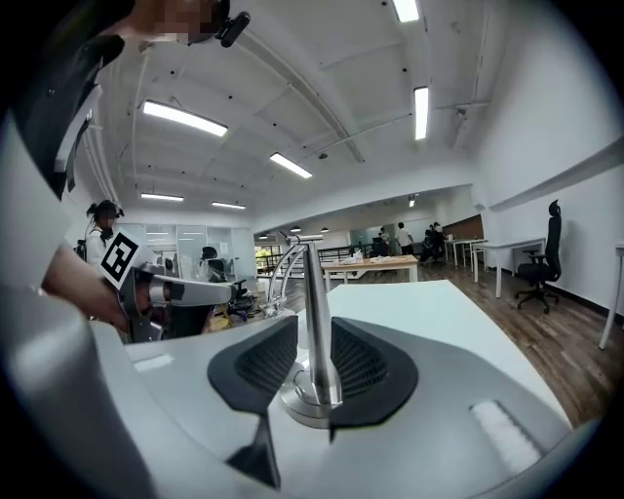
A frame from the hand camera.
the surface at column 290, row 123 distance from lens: 7.8ft.
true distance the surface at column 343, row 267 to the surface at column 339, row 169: 11.4ft.
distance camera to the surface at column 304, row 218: 16.2ft.
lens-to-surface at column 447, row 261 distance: 13.6ft.
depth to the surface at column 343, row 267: 6.1ft.
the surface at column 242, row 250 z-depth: 18.4ft.
